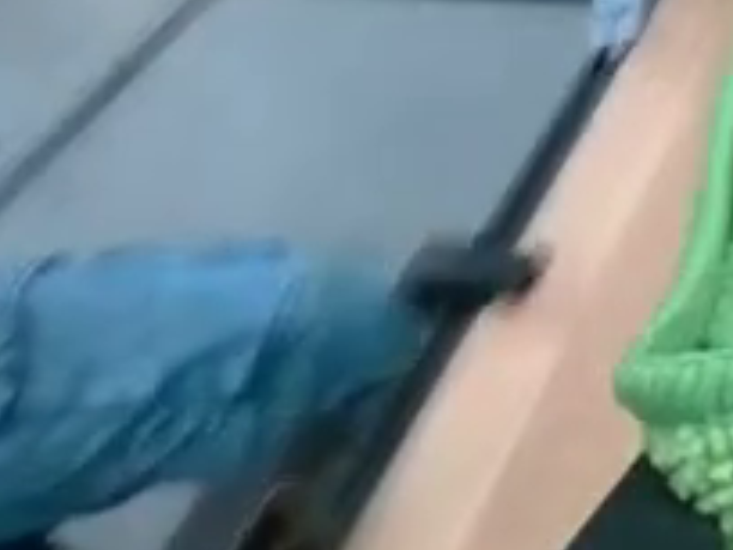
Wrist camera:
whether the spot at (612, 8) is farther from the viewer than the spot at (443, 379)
yes

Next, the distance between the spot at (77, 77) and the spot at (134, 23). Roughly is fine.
0.17 meters

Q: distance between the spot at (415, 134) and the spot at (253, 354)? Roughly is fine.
1.42 meters

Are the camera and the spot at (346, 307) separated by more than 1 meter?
no

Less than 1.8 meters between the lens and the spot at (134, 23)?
no

